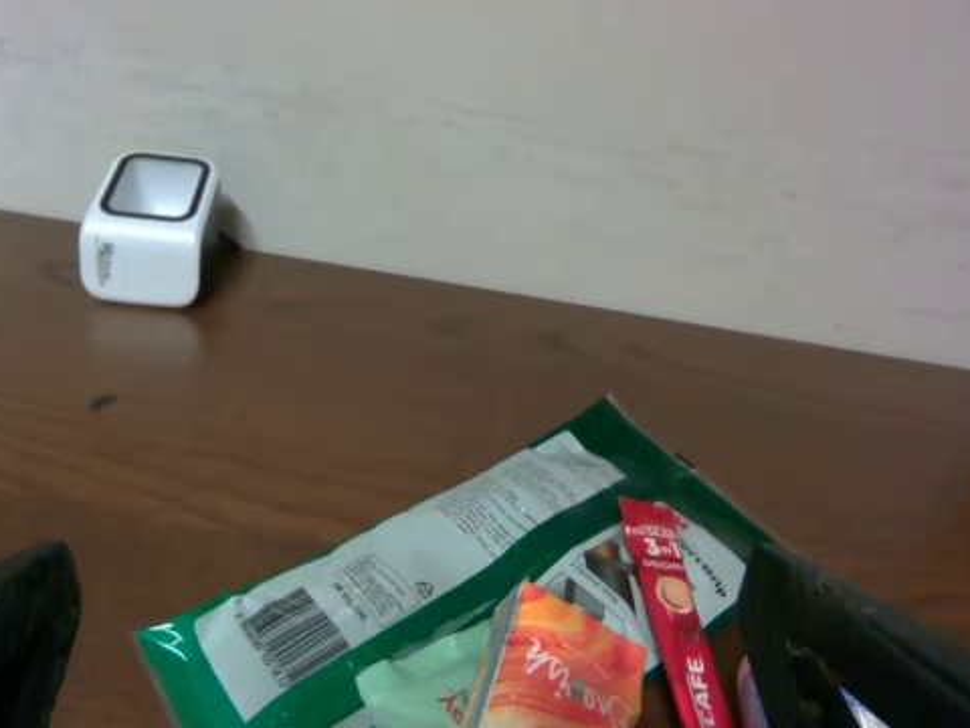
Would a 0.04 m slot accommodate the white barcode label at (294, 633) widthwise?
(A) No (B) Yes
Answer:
(B)
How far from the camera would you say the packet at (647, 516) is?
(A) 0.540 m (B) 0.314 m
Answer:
(B)
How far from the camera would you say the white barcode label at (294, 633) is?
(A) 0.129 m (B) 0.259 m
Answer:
(B)
